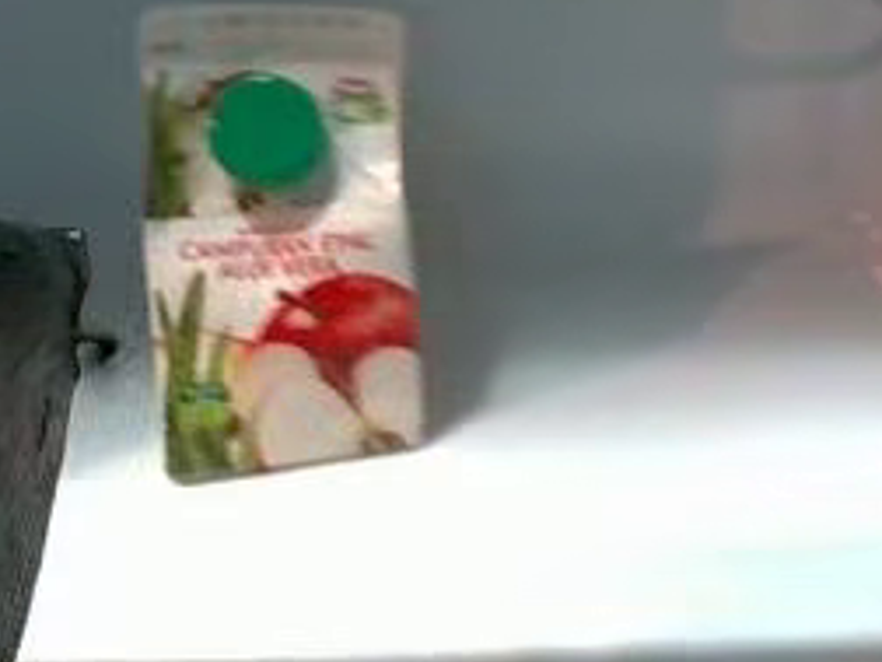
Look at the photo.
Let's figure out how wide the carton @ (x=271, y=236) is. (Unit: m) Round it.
0.07m.
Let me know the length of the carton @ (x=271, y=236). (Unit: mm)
120mm.
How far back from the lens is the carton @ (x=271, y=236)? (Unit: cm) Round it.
36cm.
